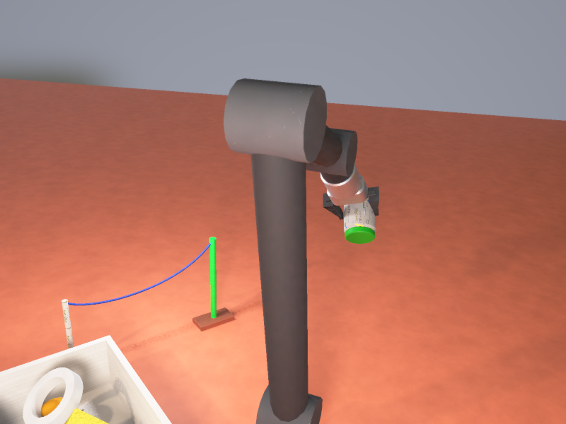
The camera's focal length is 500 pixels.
So is the jar at pixel (359, 222) further from the camera than 2.6 m, would you say? True or false?
False.
How much further from the lens than the spot at pixel (139, 355) is the spot at pixel (543, 198)? Use a full sentence.
Behind the spot at pixel (139, 355), at a greater camera distance, sits the spot at pixel (543, 198), by 1.25 m.
Estimate the distance that separates the spot at pixel (139, 355) and the spot at pixel (131, 352). Use a full sentence.
The Euclidean distance from the spot at pixel (139, 355) to the spot at pixel (131, 352) measures 0.02 m.
Which is the more distant of the spot at pixel (51, 396) and the spot at pixel (143, 236)? Use a full sentence.
Of the spot at pixel (51, 396) and the spot at pixel (143, 236), the more distant from the viewpoint is the spot at pixel (143, 236).
what depth is the spot at pixel (266, 84) at
Use a full sentence.
Looking through the camera, the spot at pixel (266, 84) is about 0.55 m away.
How far from the jar at pixel (359, 222) is the spot at pixel (466, 221)? Use a full sentence.
In the real scene, the spot at pixel (466, 221) and the jar at pixel (359, 222) are separated by 1.16 m, point to point.
Quick one: depth of the spot at pixel (466, 221)? Use a full sentence.
The picture puts the spot at pixel (466, 221) at a depth of 2.13 m.
Tell me the distance between the camera and the spot at pixel (131, 352). Use a full sentence.
From the lens, the spot at pixel (131, 352) is about 1.23 m away.
